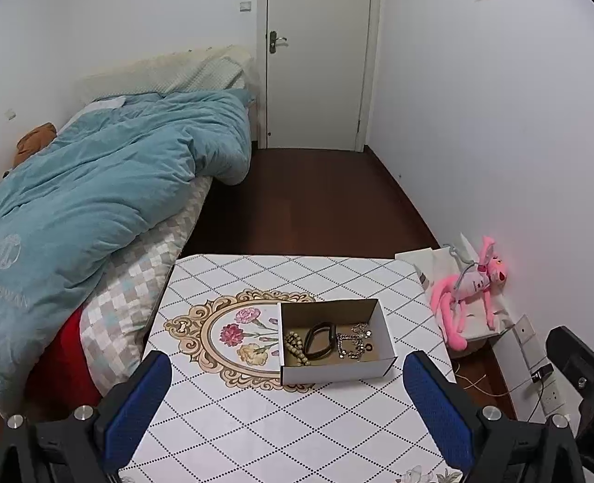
From this vantage point, how far off is the open white cardboard box at 336,369? about 38.9 cm
Between the diamond-patterned table at 283,455 and the open white cardboard box at 336,369, what's the distance? about 15.4 cm
What depth does the camera see the diamond-patterned table at 283,455 at? about 32.1 cm
Find the depth of the spot at pixel 441,154. about 124.1 cm
Tell me how far into the scene the spot at pixel 130,173 sits, measured from the camera. about 59.8 cm
Let me know the depth of the spot at pixel 353,321. about 50.7 cm
What's the camera depth reading for the spot at pixel 438,163? about 127.6 cm
